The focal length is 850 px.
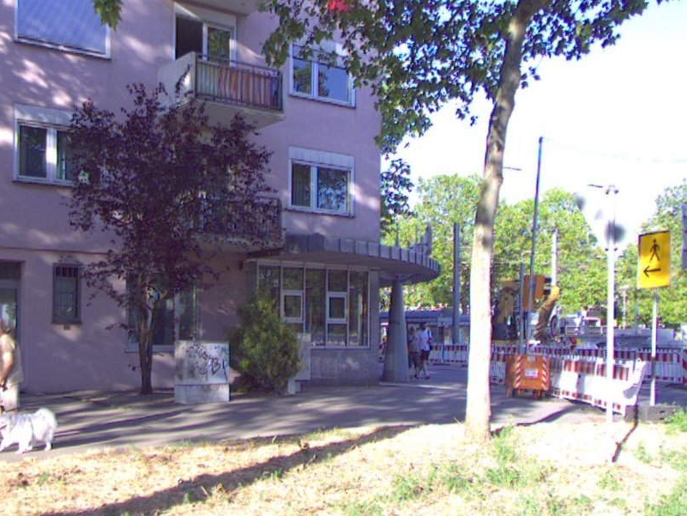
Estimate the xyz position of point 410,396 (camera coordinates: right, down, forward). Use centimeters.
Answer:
(138, 286, 1867)

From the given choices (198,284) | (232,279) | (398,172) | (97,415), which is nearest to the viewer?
(97,415)

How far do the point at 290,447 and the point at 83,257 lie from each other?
9.63 m

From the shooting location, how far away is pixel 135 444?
32.6ft

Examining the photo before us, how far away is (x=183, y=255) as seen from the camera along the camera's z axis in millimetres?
16711

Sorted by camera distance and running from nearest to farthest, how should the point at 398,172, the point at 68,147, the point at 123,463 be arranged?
the point at 123,463
the point at 68,147
the point at 398,172

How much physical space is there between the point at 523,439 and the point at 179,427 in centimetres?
459

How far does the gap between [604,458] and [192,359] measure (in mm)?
7984

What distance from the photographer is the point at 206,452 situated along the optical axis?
8.83 metres

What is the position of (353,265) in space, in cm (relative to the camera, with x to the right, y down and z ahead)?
(19, 21, 2257)

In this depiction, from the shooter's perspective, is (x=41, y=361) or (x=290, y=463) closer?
(x=290, y=463)

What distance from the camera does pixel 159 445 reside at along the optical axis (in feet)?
31.0

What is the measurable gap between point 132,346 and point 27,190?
398 centimetres

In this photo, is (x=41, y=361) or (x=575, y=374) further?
(x=575, y=374)

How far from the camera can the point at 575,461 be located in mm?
9165

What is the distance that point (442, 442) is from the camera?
34.2 ft

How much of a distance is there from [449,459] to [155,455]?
314 cm

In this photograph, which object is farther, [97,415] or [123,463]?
[97,415]

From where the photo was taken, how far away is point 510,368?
2247 centimetres

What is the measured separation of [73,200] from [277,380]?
562cm

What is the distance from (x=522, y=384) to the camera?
25.5 m

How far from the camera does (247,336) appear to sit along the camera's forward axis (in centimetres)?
1770

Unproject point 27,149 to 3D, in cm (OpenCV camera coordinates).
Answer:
(-660, -221, 1719)
